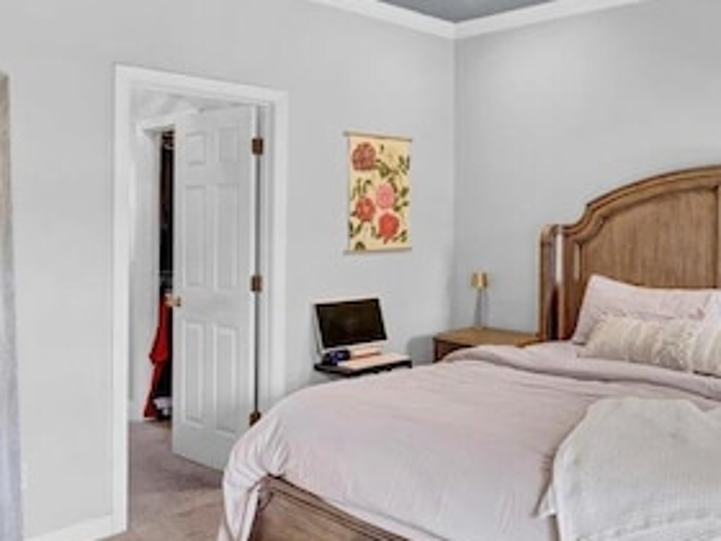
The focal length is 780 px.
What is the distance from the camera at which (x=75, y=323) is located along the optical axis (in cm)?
358

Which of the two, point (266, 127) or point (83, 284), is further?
point (266, 127)

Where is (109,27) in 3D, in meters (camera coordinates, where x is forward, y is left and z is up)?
(3.57, 1.10, 1.09)

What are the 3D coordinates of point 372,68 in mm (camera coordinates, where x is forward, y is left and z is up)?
(4641, -81, 1222)

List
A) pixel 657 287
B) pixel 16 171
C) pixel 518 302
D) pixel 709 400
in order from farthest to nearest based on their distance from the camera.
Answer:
pixel 518 302
pixel 657 287
pixel 16 171
pixel 709 400

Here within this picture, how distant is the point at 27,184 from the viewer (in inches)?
133

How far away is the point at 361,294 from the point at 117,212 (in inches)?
62.2

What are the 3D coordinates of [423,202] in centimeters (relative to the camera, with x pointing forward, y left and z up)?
(499, -42, 45)

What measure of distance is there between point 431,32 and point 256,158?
1506mm

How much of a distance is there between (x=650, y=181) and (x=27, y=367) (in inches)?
122

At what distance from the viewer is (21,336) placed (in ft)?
11.2

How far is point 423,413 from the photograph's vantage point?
2.60 m

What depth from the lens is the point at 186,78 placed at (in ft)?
12.5

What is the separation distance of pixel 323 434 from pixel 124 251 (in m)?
1.53

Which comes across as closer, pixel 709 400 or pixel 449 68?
pixel 709 400

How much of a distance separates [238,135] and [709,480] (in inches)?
131

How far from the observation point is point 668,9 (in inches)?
155

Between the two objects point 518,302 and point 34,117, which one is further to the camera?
point 518,302

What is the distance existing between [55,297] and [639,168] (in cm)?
297

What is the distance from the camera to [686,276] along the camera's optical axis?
151 inches

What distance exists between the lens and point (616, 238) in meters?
4.16

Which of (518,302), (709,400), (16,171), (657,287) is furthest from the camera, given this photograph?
(518,302)

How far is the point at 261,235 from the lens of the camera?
437 cm
